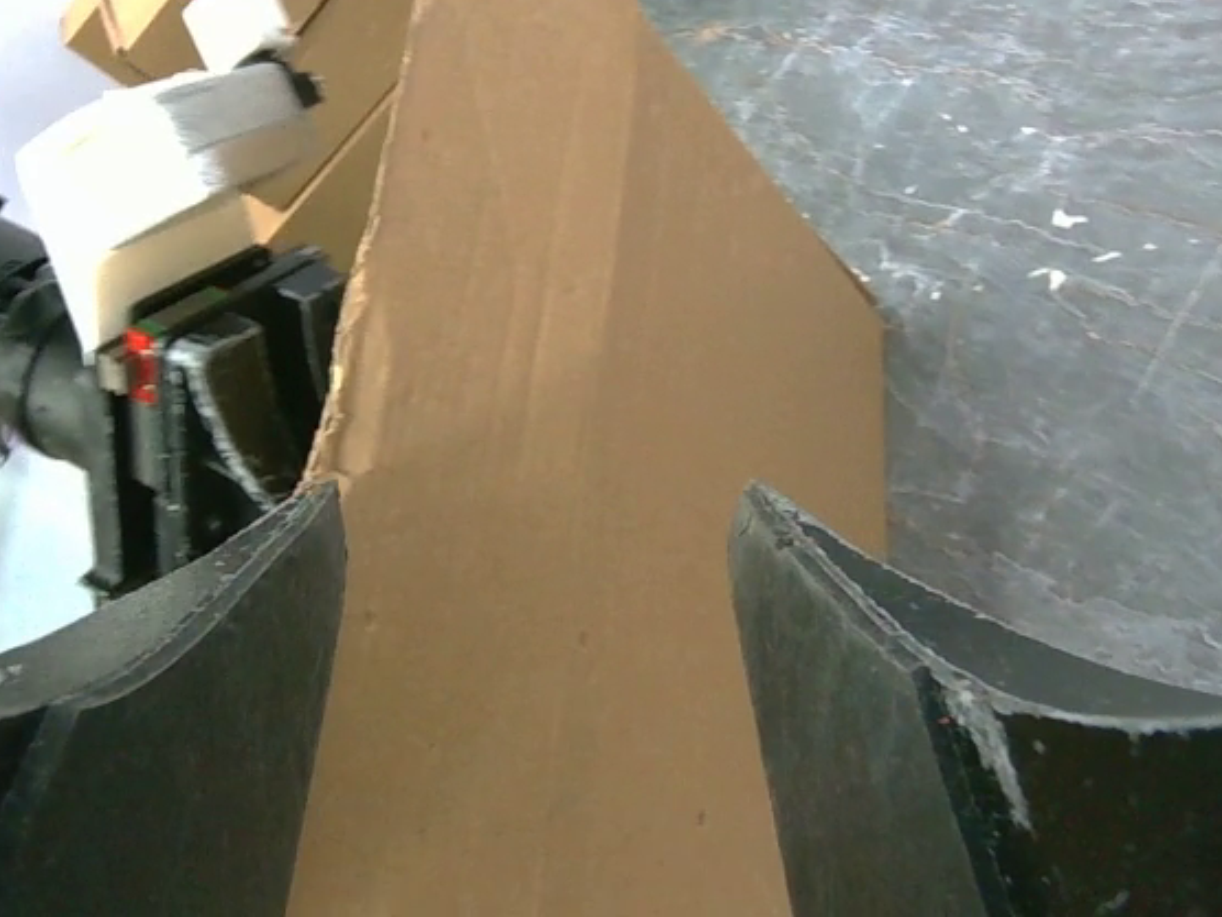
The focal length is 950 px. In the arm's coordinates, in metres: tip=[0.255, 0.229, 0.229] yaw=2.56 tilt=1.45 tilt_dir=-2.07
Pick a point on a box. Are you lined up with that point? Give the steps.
Box: at (609, 339)
Spot straight below the gripper: (926, 734)
Gap right in the image ≈ -0.007 m
Gap up in the image ≈ 0.055 m
Image right, in the arm's axes = (cos(yaw), sin(yaw)) = (cos(2.56), sin(2.56)) = (-0.836, 0.549)
Image up, in the arm's axes = (-sin(yaw), cos(yaw)) = (-0.549, -0.836)
Move = gap right × image right + gap up × image up = -0.007 × (-0.836, 0.549) + 0.055 × (-0.549, -0.836) = (-0.024, -0.050) m
Target = tip + move = (0.255, 0.229) + (-0.024, -0.050) = (0.231, 0.179) m
Distance to move = √((-0.024)² + (-0.050)²) = 0.055 m
Lined up (within 0.02 m)? 0.055 ≥ 0.02, so no
